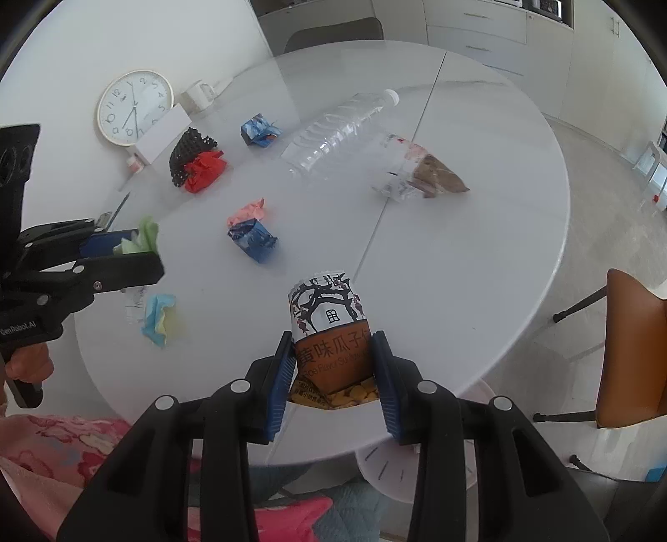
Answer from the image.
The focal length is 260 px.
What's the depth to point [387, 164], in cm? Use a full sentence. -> The camera sees point [387, 164] at a depth of 23.1 cm.
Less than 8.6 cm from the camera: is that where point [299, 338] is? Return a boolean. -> false
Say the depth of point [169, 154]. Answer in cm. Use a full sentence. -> From where the picture was taken, point [169, 154] is about 52.8 cm away.
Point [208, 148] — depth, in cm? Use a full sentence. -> Along the camera's viewing axis, point [208, 148] is 40.7 cm out.
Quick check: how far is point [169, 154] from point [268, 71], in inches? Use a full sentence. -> The direct distance between point [169, 154] and point [268, 71] works out to 18.1 in.
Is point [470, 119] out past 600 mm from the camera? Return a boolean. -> false
